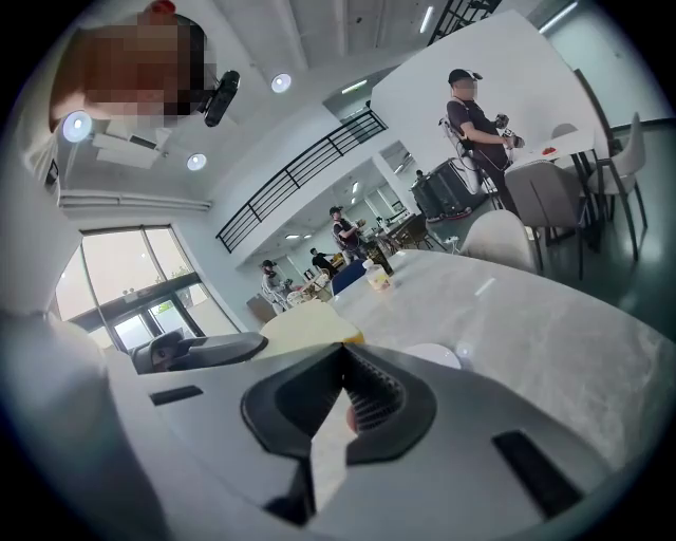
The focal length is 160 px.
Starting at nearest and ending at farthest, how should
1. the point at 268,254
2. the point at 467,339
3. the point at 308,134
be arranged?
the point at 467,339 → the point at 308,134 → the point at 268,254

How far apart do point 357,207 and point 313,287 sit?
11.970ft

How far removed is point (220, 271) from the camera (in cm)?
391.3

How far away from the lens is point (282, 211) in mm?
4118

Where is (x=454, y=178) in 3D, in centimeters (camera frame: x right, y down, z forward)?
(206.4, -165.6, 229.9)

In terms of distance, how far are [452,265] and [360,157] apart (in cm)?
432.8

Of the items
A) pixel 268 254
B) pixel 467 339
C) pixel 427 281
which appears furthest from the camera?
pixel 268 254

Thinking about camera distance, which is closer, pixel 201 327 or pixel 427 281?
pixel 427 281

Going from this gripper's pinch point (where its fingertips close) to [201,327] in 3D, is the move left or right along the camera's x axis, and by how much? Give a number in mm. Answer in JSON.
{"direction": "left", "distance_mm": 3315}

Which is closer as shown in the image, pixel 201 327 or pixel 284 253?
pixel 201 327

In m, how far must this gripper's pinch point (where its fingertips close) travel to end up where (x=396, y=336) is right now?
0.326

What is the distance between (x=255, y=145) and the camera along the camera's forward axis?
3.559m

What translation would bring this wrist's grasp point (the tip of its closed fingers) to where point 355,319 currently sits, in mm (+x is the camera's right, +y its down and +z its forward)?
(62, 140, 486)

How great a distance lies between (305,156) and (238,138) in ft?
7.145

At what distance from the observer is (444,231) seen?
8.709 feet

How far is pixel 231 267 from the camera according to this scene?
171.34 inches

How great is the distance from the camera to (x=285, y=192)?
4037mm

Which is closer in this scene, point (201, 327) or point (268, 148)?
point (201, 327)

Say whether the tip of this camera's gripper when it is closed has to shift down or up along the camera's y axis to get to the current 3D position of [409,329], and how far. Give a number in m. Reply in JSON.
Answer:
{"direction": "down", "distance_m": 0.097}

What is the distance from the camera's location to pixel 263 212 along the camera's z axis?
4.196 metres

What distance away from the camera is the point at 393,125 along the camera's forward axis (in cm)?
296.8

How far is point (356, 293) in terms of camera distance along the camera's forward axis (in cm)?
83.3

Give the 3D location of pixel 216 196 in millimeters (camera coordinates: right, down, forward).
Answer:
(-3914, -2296, 3987)

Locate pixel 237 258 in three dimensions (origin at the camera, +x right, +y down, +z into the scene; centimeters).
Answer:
(-324.9, -34.0, 447.5)

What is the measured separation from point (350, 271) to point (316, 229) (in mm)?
4808

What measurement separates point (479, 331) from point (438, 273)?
0.935 feet

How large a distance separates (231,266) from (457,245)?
557.9cm
